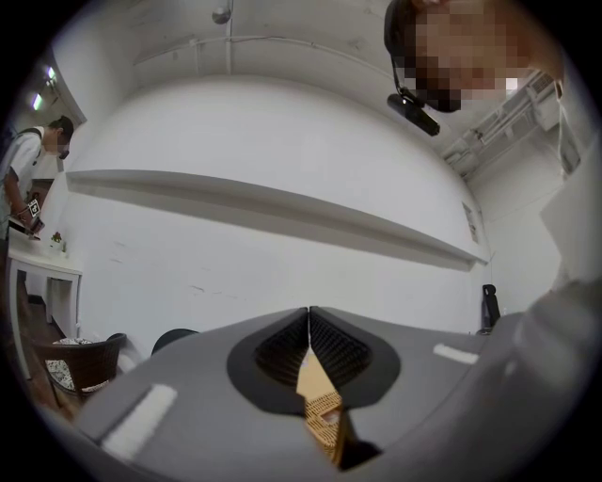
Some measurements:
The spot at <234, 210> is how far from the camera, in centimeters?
About 69.9 centimeters
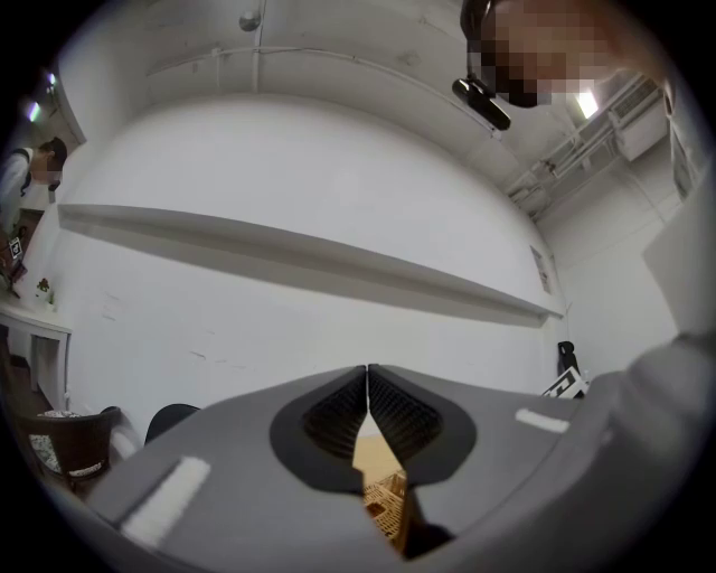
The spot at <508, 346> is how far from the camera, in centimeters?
About 99.2 centimeters
